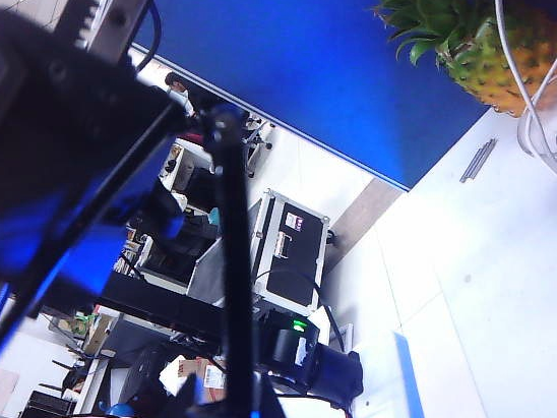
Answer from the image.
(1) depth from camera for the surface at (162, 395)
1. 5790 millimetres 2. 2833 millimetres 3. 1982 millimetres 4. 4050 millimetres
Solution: 2.
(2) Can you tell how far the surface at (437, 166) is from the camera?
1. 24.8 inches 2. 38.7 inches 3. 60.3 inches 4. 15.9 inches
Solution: 1.
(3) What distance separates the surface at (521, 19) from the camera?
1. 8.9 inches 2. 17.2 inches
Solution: 2.
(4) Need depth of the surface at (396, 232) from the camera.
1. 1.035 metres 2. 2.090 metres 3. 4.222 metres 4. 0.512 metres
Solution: 2.
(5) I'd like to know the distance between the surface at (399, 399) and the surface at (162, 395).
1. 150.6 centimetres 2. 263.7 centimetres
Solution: 2.
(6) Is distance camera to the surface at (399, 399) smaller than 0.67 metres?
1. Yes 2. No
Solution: 1.
